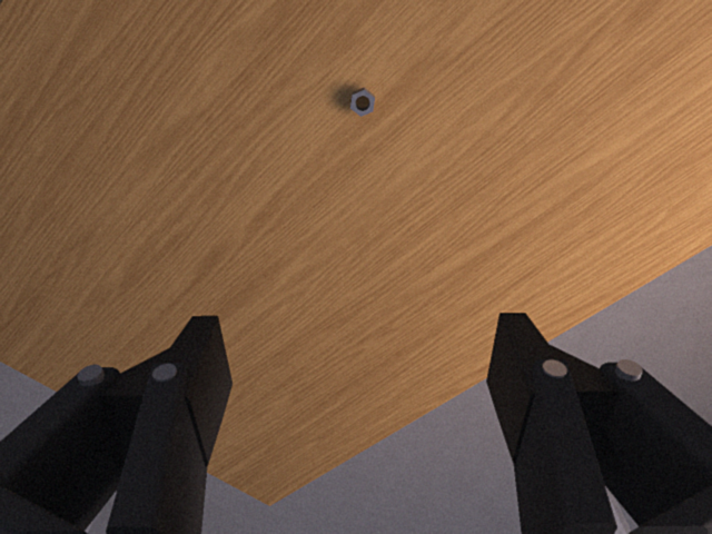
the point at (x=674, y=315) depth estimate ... 167.4 centimeters
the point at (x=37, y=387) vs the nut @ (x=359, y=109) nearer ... the nut @ (x=359, y=109)
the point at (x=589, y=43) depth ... 32.5 centimeters
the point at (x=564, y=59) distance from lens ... 33.0 centimeters
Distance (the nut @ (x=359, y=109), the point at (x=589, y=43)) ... 16.0 centimeters
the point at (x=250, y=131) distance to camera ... 35.6 centimeters
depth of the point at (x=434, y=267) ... 42.3 centimeters
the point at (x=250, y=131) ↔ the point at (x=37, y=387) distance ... 196.5 centimeters
